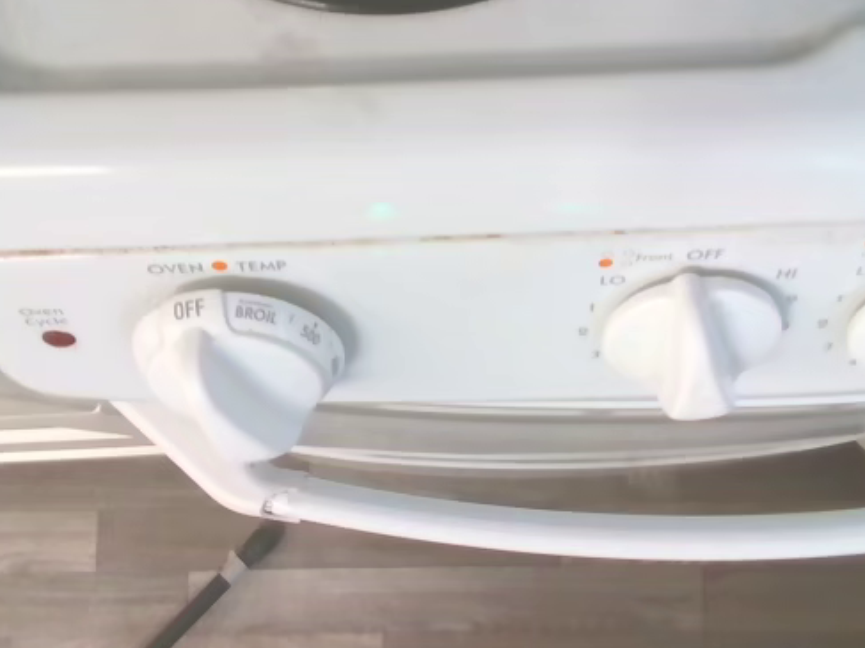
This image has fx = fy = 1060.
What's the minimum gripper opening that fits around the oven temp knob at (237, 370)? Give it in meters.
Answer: 0.054
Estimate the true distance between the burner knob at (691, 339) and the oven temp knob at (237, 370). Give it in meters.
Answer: 0.123
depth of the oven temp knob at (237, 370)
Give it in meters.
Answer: 0.291
